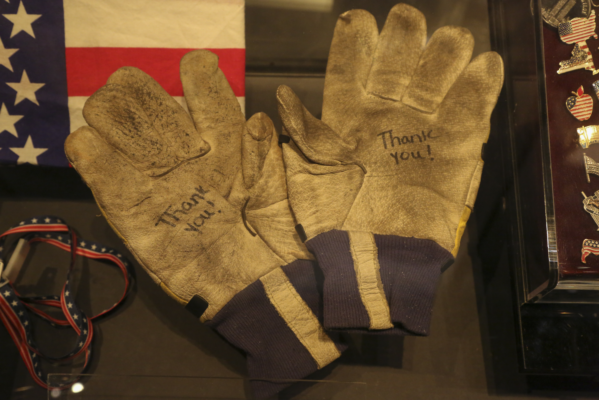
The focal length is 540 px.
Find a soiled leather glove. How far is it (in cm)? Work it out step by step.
Pixel: (390, 164)
Opposite edges: (363, 327), (414, 8)
Span in the image = sqrt((414 - 363)^2 + (327 - 8)^2) = 323 px
Actual span: about 25.5 cm
Depth = focal length * actual span / span in the image = 540 * 25.5 / 323 = 42.6 cm
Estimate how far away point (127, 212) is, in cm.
39.6
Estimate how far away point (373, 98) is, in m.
0.431
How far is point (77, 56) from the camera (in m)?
0.481
